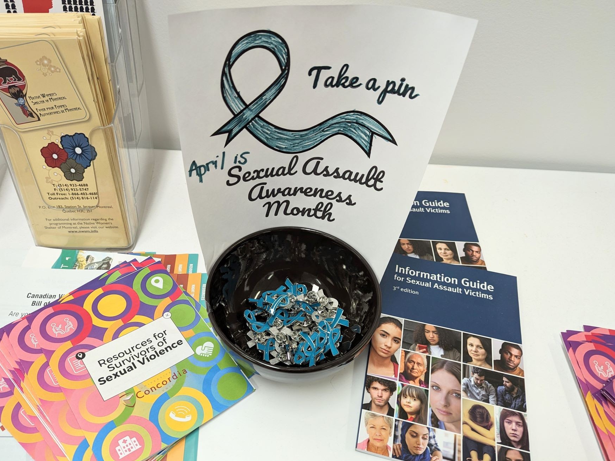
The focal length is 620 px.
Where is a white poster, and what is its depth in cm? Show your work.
Pixel: (312, 117)
Opposite edges: (183, 152), (459, 73)
Size in pixels = √((459 − 183)² + (152 − 73)²) = 287 px
Physical size ≈ 21.4 cm
Distance from the camera = focal length × physical size ÷ size in pixels = 620 × 21.4 ÷ 287 = 46.2 cm
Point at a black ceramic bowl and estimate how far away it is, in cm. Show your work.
Pixel: (300, 268)
Opposite edges: (206, 292), (379, 291)
Size in pixels = √((379 − 206)² + (292 − 291)²) = 173 px
Physical size ≈ 14.6 cm
Distance from the camera = focal length × physical size ÷ size in pixels = 620 × 14.6 ÷ 173 = 52.3 cm
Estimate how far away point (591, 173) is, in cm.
67.4
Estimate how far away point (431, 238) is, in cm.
59.1
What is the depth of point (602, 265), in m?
0.58
